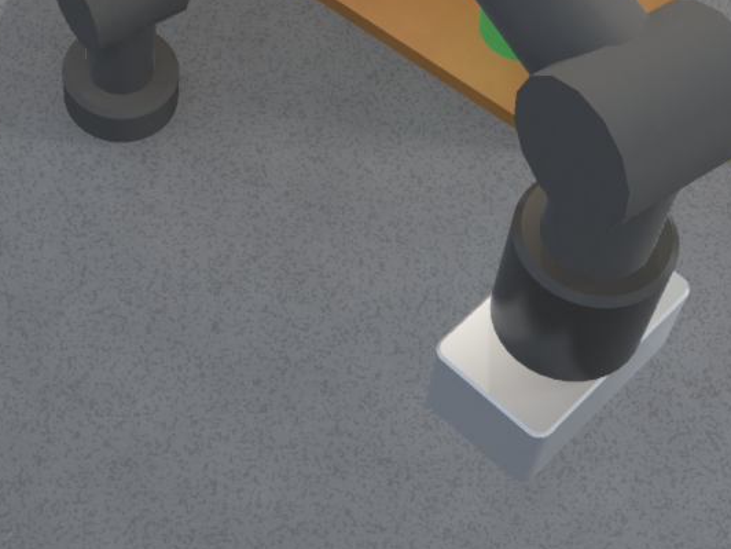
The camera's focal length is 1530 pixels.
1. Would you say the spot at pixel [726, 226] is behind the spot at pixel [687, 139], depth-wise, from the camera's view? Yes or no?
yes
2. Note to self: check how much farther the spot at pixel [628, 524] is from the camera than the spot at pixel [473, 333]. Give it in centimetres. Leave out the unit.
28.8
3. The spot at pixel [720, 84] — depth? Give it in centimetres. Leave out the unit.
48.1
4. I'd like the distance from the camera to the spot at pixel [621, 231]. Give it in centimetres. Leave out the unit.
52.3
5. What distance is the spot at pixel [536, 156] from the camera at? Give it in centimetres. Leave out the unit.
50.9
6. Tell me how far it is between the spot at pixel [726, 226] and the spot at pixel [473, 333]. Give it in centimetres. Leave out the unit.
44.3
